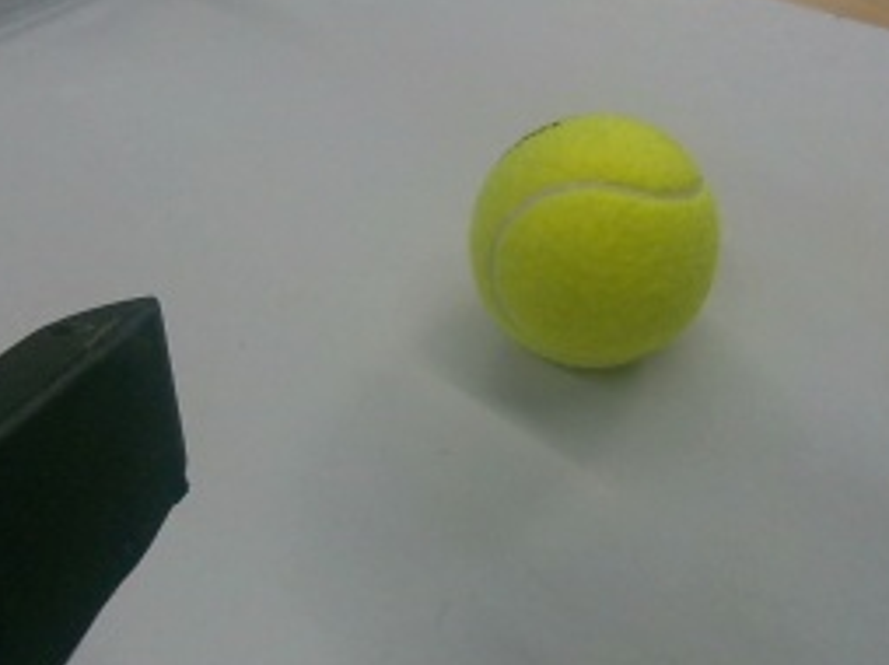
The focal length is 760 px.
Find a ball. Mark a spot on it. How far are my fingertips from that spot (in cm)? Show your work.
Where the fingertips would meet: at (559, 379), depth ≈ 11.2 cm
Ball: at (596, 239), depth ≈ 17.4 cm
Forward = object depth - fingertip depth = 17.4 - 11.2 = 6.2 cm
Right of the fingertips ≈ 1.3 cm
Down from the fingertips ≈ -2.8 cm
Distance = √(forward² + right² + down²) = √(6.2² + 1.3² + (-2.8)²) = 6.9 cm
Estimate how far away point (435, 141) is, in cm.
29.4
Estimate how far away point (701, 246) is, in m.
0.182
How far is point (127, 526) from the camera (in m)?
0.076
